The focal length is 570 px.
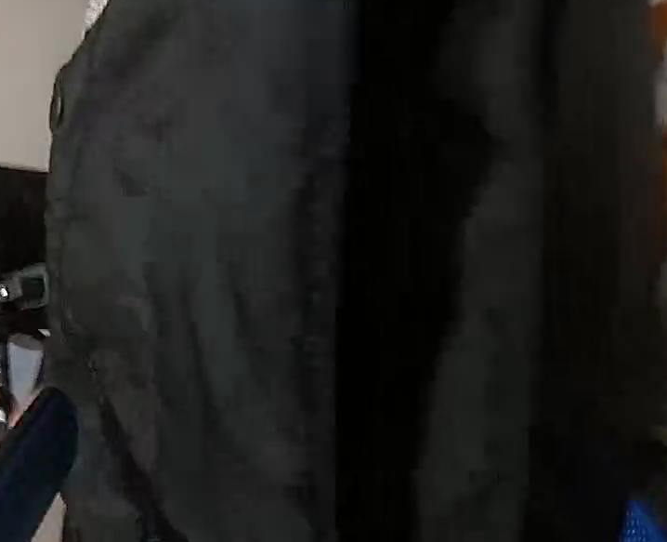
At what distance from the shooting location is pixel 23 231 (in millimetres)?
362

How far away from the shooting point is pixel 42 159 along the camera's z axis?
1.571 meters

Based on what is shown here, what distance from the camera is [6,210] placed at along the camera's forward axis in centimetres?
34.3

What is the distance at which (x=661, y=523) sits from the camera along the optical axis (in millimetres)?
70
